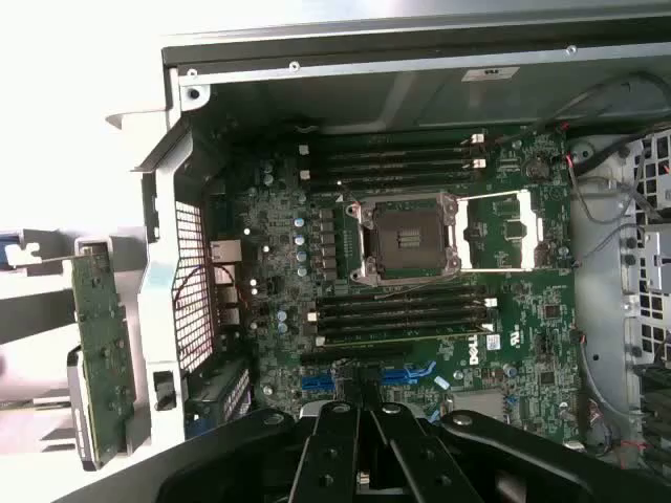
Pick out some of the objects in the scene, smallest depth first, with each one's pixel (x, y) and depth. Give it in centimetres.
1. green circuit board card: [105, 344]; 31.2 cm
2. black cable: [653, 215]; 33.7 cm
3. black cable: [540, 125]; 34.7 cm
4. green computer motherboard: [441, 260]; 35.1 cm
5. black cable: [601, 399]; 35.9 cm
6. black cable: [607, 447]; 36.0 cm
7. black cable: [598, 158]; 37.1 cm

